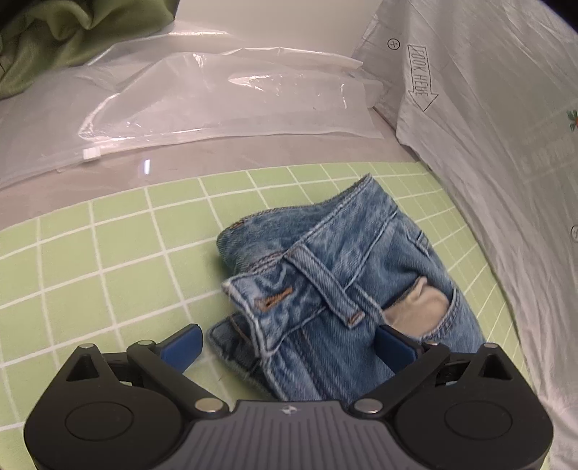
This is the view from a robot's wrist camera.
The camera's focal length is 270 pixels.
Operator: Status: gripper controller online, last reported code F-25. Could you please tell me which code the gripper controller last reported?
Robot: The gripper controller last reported code F-25.
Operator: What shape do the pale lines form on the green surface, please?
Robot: A grid of squares
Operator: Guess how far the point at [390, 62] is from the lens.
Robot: About 38.6 centimeters.
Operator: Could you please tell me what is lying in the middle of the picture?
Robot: A crumpled denim garment
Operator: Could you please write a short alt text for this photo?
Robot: A crumpled piece of blue denim lies on a green surface with white grid lines, in front of a black gripper.
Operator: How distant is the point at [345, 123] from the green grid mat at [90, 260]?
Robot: About 37.8 centimeters.
